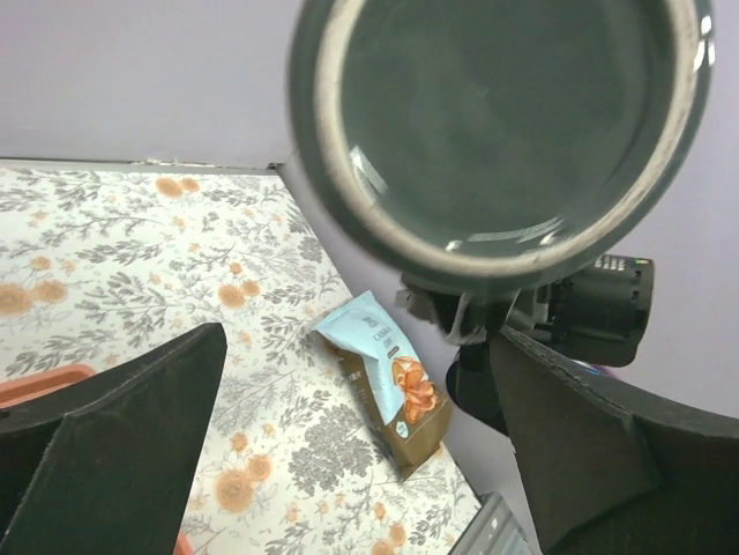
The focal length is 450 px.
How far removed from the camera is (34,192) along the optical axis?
548 millimetres

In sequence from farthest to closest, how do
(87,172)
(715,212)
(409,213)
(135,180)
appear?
(135,180) > (87,172) > (715,212) > (409,213)

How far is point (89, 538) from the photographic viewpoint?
79mm

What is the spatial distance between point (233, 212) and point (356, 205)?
0.70 metres

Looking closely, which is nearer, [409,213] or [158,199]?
[409,213]

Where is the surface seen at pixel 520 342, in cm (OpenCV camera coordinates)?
(4.4, 1.7, 12.5)

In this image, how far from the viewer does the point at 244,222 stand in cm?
76.0

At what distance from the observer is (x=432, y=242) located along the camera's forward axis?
0.10 metres

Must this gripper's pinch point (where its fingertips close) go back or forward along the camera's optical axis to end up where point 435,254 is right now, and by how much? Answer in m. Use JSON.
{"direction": "back", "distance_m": 0.051}

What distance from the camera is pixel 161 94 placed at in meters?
0.62

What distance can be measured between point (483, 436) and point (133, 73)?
0.76m

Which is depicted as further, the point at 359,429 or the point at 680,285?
the point at 359,429

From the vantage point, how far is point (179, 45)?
57.0 centimetres

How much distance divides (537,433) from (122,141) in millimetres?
703

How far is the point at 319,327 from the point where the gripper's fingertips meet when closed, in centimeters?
54.1

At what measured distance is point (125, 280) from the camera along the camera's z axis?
56.1cm

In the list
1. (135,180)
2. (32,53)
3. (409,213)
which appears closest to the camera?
(409,213)

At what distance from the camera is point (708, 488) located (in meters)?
0.06

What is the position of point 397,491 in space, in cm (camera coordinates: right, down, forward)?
(5.4, 30.3, 65.0)

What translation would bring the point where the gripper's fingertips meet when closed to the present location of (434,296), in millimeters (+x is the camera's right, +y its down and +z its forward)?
(33, -12, 43)

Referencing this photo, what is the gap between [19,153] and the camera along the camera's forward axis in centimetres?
56.8

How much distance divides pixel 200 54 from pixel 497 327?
0.58 metres

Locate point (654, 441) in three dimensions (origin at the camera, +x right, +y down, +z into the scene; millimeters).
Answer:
(44, 24, 67)

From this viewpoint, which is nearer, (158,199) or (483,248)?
(483,248)

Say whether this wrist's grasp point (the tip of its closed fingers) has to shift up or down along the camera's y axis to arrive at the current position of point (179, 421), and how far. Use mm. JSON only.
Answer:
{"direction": "down", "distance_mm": 17}

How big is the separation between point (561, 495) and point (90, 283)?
1.858 feet

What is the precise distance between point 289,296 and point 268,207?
0.625ft
